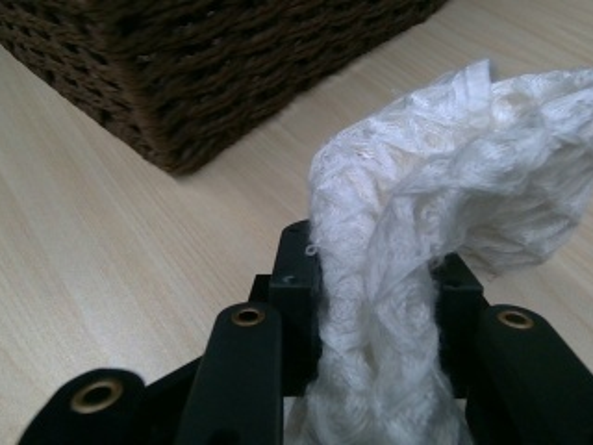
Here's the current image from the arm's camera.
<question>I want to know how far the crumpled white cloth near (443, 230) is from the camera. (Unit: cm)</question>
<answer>7.5</answer>
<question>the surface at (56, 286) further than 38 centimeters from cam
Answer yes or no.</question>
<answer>No.</answer>
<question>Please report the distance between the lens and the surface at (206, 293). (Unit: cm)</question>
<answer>16.2</answer>
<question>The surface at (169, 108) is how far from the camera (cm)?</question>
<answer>17.0</answer>
